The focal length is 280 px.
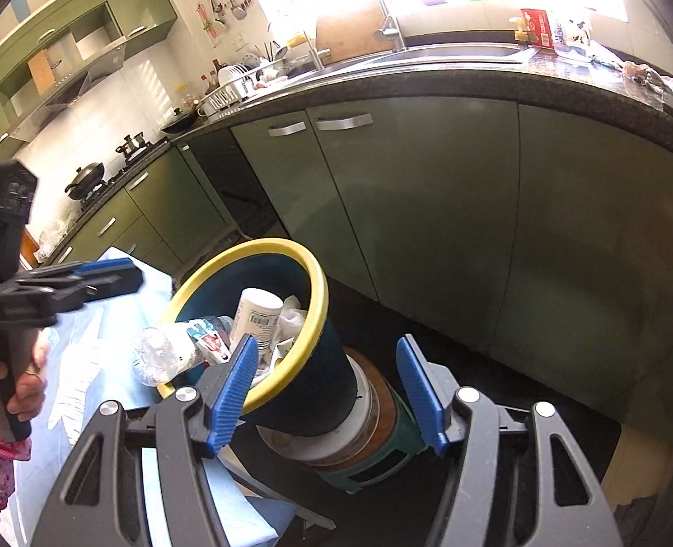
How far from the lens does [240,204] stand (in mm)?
1218

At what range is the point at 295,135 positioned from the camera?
57.2 cm

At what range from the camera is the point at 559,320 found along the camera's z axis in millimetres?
392

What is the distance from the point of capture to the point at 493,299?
1.668 feet

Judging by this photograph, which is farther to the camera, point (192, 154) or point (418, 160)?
point (192, 154)

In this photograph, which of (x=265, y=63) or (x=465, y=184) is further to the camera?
(x=265, y=63)

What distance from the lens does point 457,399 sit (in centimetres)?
7.4

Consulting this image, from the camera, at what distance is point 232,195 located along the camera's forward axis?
3.936 feet

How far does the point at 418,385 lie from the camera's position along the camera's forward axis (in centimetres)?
9.1

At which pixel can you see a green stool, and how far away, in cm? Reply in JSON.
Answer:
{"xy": [375, 455], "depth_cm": 42.9}

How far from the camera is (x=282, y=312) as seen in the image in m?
0.306

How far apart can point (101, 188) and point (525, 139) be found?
200.8 cm

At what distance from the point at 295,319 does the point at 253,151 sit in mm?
656

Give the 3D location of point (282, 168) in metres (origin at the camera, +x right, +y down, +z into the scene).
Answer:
(-0.149, -0.292, 0.727)

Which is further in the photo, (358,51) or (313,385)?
(358,51)

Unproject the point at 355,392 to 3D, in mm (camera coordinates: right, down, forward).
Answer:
(31, 189, 414)

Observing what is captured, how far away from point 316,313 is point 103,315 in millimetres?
332

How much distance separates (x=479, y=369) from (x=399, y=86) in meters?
0.733
